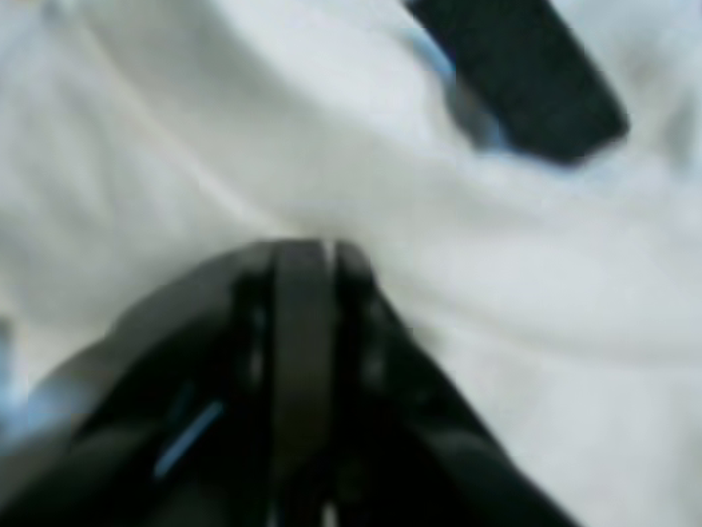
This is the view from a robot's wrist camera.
### How long would a straight line from the spot at pixel <187, 26> to the shirt at pixel <634, 367> be? In cm, please. Roughly is fine.
12

### Which is farther away in this picture, the shirt at pixel <634, 367> or the spot at pixel <12, 316>?
shirt at pixel <634, 367>

### The spot at pixel <50, 203> vs the spot at pixel <523, 331>: is the first one farther from the camera?
no

